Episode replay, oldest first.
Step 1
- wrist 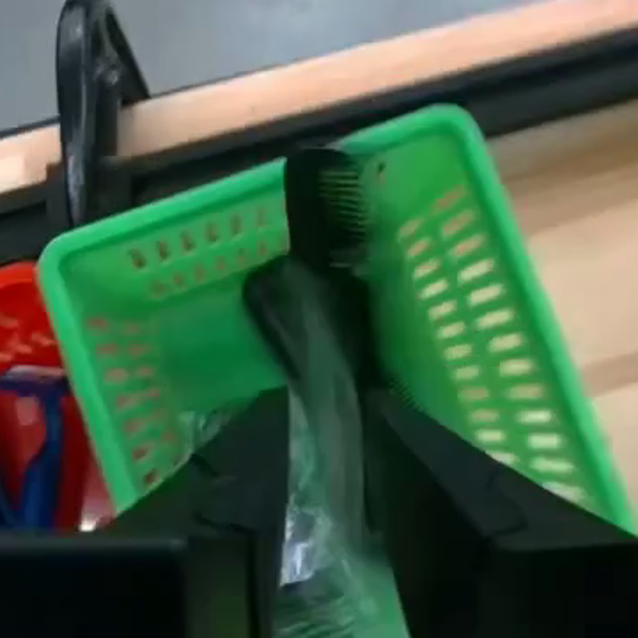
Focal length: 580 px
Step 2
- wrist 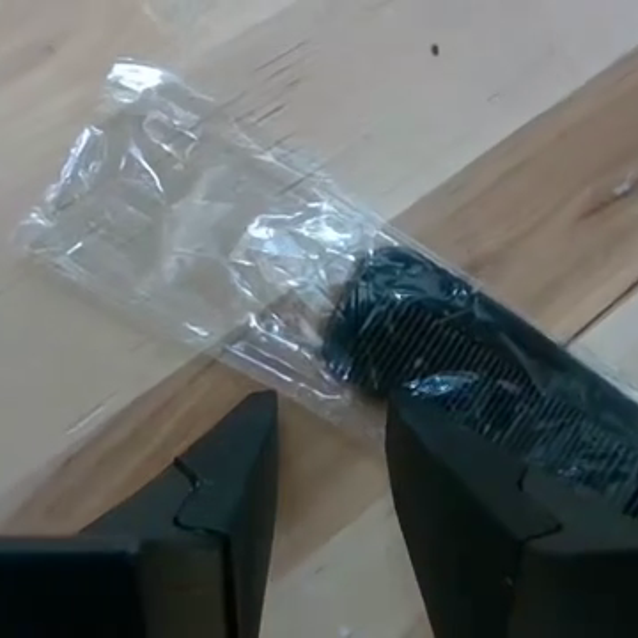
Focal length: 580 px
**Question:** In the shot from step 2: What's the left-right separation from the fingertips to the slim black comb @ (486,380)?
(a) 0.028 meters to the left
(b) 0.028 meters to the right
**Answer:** b

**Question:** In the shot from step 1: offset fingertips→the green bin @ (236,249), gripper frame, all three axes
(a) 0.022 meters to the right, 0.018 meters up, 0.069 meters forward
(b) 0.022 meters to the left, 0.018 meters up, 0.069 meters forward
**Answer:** b

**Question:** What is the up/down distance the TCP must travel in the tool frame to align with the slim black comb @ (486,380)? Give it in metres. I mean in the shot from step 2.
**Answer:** 0.010 meters up.

